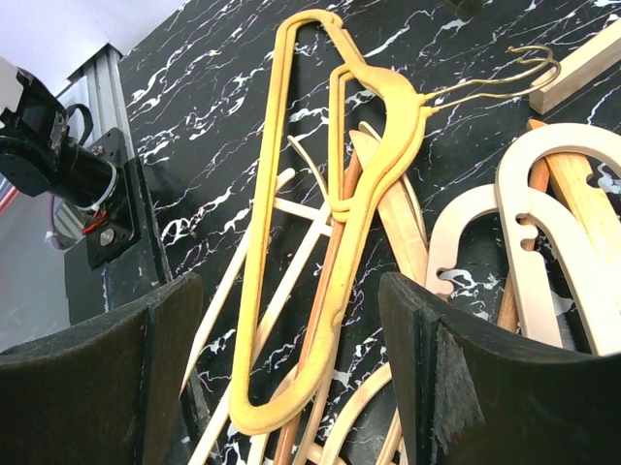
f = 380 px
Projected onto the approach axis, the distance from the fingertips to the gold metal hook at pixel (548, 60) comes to 187 millimetres.
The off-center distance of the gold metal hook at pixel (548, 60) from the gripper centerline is 183 millimetres right.
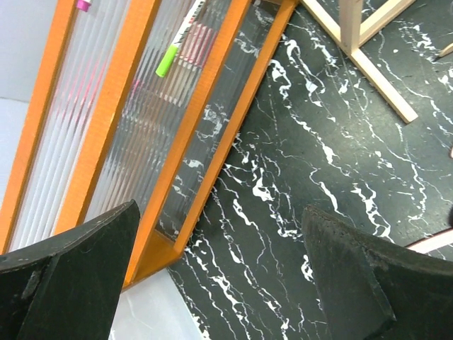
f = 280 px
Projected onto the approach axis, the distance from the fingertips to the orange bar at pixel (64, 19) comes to 175 millimetres.
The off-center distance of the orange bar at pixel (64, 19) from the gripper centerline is 138 millimetres left.
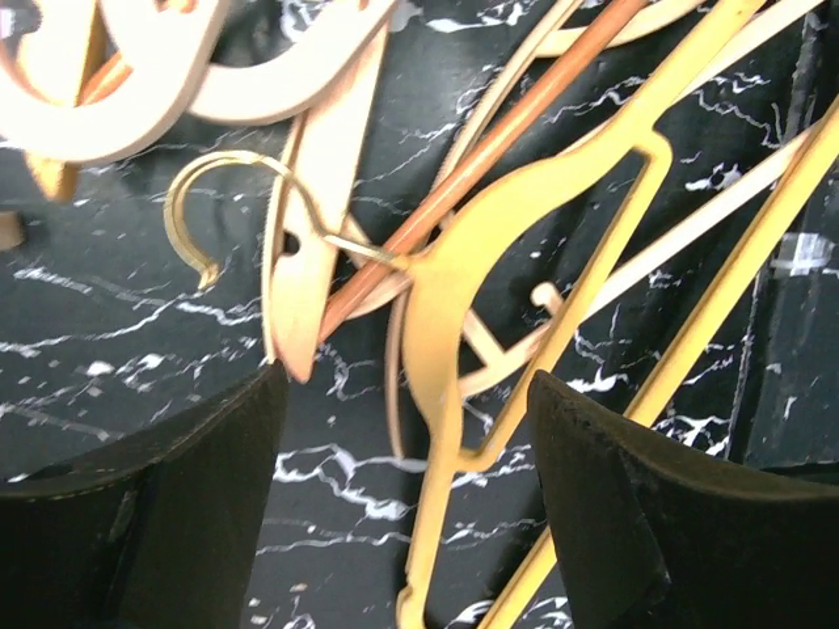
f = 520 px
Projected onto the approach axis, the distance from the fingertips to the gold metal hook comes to 70 millimetres.
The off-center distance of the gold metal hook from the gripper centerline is 89 millimetres left.
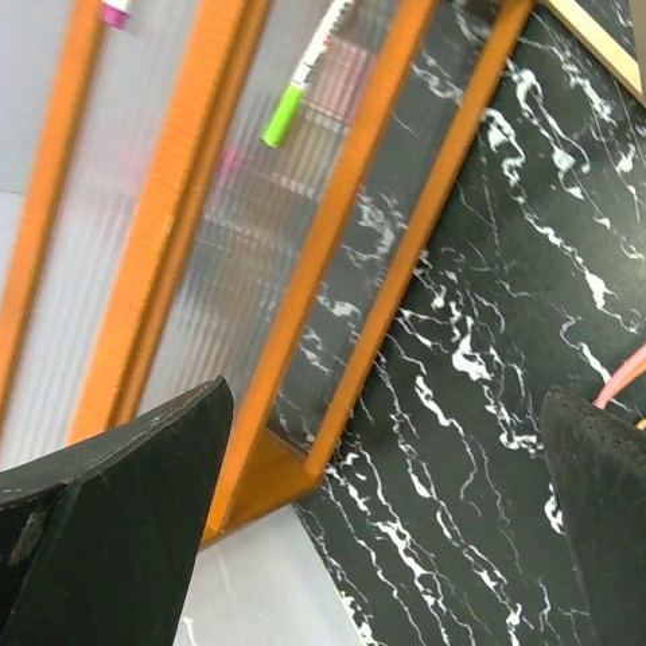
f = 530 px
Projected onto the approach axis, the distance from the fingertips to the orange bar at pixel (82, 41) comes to 181 millimetres.
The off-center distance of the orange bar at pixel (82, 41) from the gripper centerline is 146 millimetres left.
